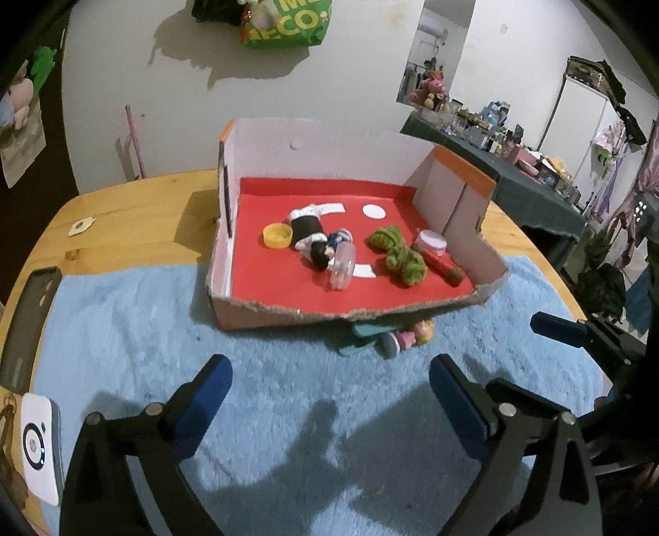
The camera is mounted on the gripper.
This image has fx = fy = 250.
Need the closer of the point at <128, 217> and the point at <396, 463> to the camera.
[1] the point at <128, 217>
[2] the point at <396, 463>
Answer:
[2]
Tell me how much more distant the point at <488, 143> is than the point at <121, 304>.
[1] 751 mm
[2] 1120 mm
[3] 1669 mm
Answer:
[1]
What depth does the camera see the point at <202, 337> at?
[1] 173 mm
[2] 1681 mm
[3] 369 mm
[4] 788 mm
Answer:
[1]
Which is the closer of the two, the point at <284, 262> or the point at <321, 423>?
[1] the point at <284, 262>
[2] the point at <321, 423>
Answer:
[2]
dist the point at <488, 143> to the point at <396, 463>?
[1] 1366 mm
[2] 448 mm
[3] 256 mm
[4] 782 mm
Answer:
[1]
